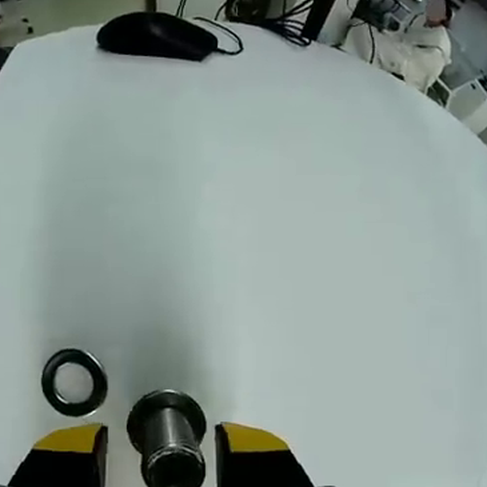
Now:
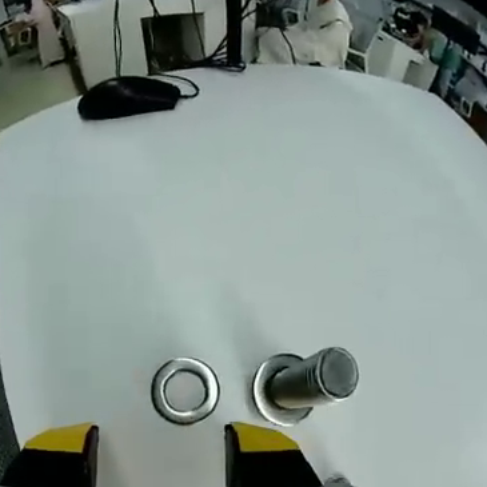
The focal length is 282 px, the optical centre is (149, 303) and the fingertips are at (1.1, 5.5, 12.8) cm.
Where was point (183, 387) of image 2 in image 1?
[73, 377]
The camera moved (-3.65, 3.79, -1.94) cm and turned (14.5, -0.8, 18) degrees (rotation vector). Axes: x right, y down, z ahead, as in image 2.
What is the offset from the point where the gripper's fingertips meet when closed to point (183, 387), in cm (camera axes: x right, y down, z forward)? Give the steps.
In image 1: (73, 377)
Lens distortion: small
Without the rotation = (73, 377) rotated by (-14.5, 0.8, -18) degrees = (110, 482)
Parallax in y = 482 − 387 = 95 px
Pixels from centre = 482 − 303 = 179 px
Depth = (focal length × move down − pixels from centre × move ahead) / parallax = (282 × 3.79 − 179 × (-1.94)) / 95 = (1068.78 − (-347.26)) / 95 = 1416.04 / 95 = 14.9 cm
Right of the camera ≈ 1.8 cm
Down from the camera ≈ 4.6 cm
Offset = (right, down, depth) − fingertips = (1.8, 4.6, 14.9) − (1.1, 5.5, 12.8) = (0.7, -0.9, 2.1) cm
Would closing now pinch that exact spot? no
